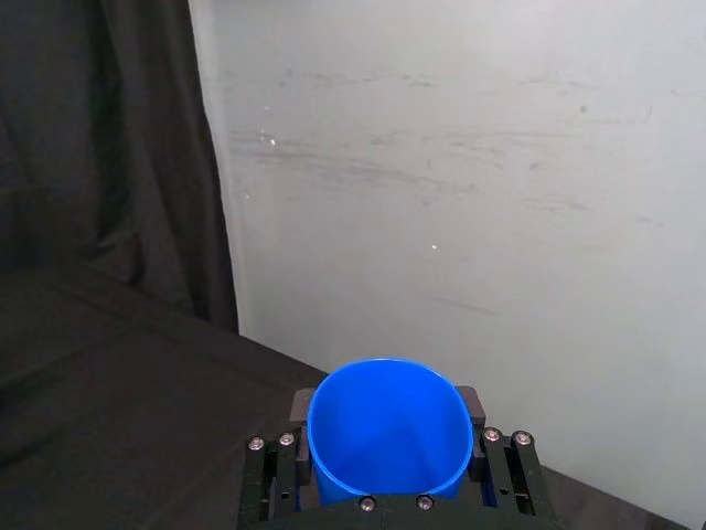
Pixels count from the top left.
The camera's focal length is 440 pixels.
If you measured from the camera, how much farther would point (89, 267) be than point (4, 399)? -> 0.293 m
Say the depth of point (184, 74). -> 0.758 m
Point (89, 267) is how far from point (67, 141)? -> 0.208 m
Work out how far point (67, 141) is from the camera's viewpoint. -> 0.703 m
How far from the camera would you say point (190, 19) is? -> 0.746 m
